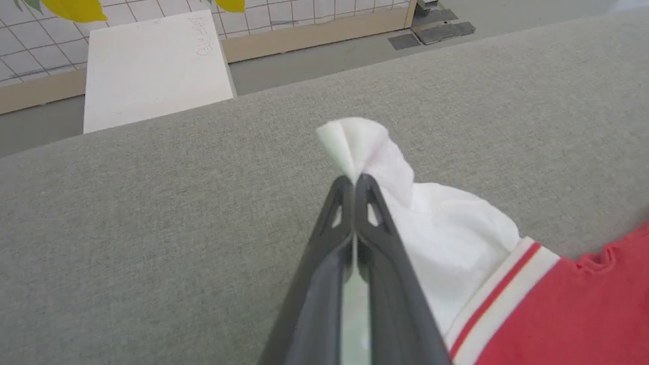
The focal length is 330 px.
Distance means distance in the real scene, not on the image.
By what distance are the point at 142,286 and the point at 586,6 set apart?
52.75 inches

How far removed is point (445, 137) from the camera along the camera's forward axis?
0.21 m

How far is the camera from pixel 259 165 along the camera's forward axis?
20.6 centimetres

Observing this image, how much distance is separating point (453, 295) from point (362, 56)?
28.67 inches

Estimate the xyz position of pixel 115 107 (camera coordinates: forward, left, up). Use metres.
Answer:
(0.510, 0.325, 0.117)

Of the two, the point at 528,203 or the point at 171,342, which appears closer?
the point at 171,342

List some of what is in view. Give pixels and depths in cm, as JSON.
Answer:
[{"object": "white board", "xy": [151, 68], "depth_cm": 55.2}]

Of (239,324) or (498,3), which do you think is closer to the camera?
(239,324)

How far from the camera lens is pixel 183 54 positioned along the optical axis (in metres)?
0.57

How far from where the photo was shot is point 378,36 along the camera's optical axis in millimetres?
818

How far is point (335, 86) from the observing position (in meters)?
0.25

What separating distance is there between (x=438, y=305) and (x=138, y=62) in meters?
0.61

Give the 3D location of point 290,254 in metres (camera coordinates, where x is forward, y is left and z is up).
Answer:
(0.174, 0.018, -0.038)

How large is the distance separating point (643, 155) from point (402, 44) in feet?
2.27

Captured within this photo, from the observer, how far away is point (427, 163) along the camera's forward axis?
0.665ft

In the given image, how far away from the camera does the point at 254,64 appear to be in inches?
30.39

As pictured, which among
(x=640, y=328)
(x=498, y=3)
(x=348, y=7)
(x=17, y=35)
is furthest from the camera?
(x=498, y=3)

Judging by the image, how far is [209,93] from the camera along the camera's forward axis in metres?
0.52
